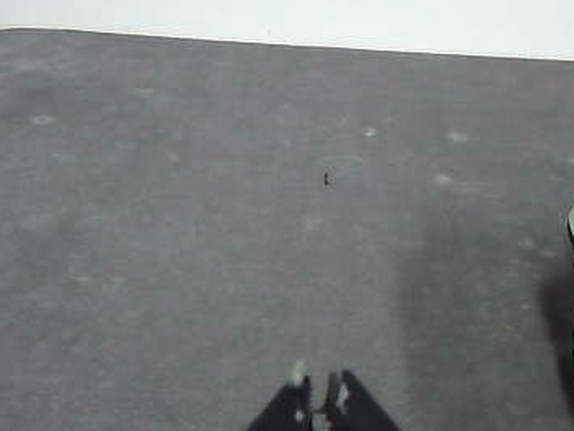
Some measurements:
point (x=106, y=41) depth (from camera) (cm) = 71.5
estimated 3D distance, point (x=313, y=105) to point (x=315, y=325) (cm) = 27.7
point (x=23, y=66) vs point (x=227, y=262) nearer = point (x=227, y=262)
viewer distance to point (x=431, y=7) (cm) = 67.6
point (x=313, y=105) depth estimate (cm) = 58.0
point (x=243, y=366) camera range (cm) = 31.6
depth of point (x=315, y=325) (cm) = 34.0
